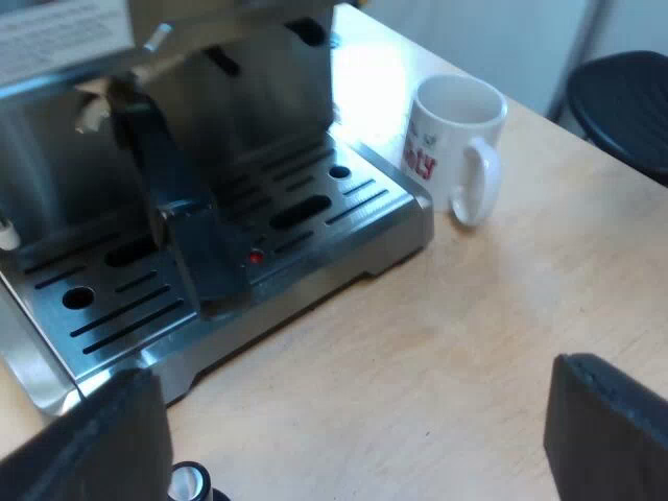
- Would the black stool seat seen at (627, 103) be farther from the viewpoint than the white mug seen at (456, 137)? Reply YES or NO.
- YES
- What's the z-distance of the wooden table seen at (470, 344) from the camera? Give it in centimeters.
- 47 cm
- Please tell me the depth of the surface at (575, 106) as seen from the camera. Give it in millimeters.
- 1041 mm
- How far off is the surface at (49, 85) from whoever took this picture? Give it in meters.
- 0.25 m
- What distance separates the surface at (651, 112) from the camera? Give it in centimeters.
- 103 cm
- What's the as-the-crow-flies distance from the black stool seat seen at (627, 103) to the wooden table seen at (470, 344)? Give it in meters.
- 0.75 m
